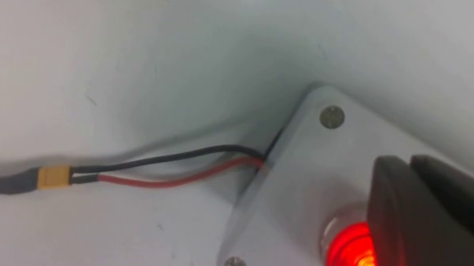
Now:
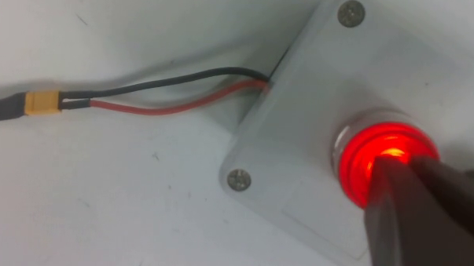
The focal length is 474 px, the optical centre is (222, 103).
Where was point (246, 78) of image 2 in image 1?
[243, 155]
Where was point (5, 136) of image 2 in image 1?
[20, 207]
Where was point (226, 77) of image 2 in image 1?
[225, 153]
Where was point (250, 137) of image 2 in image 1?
[244, 227]
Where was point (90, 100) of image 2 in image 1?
[99, 175]
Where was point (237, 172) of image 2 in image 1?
[234, 259]
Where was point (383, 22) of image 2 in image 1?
[361, 124]
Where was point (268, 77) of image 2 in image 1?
[264, 155]
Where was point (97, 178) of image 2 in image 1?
[105, 247]
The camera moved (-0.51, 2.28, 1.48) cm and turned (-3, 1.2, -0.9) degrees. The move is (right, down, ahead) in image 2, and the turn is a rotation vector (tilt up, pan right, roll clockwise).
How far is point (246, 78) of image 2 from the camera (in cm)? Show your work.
In image 1: (243, 155)
Lens distortion: small
Corrected for the turn = (243, 155) rotated by (3, -1.2, 0.9) degrees = (232, 130)
Shift in y = 130 - 78 = 52 px
Pixels from centre = 130 - 103 = 27 px
Depth = (focal length * move down - pixels from centre * move ahead) / shift = (474 * 2.28 - 27 * 1.48) / 52 = (1080.72 - 39.96) / 52 = 1040.76 / 52 = 20.0 cm
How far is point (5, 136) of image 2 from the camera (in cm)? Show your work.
In image 1: (20, 207)
Lens distortion: small
Corrected for the turn = (20, 207) rotated by (3, -1.2, 0.9) degrees = (9, 179)
Shift in y = 179 - 136 = 43 px
Pixels from centre = 179 - 103 = 76 px
Depth = (focal length * move down - pixels from centre * move ahead) / shift = (474 * 2.28 - 76 * 1.48) / 43 = (1080.72 - 112.48) / 43 = 968.24 / 43 = 22.5 cm
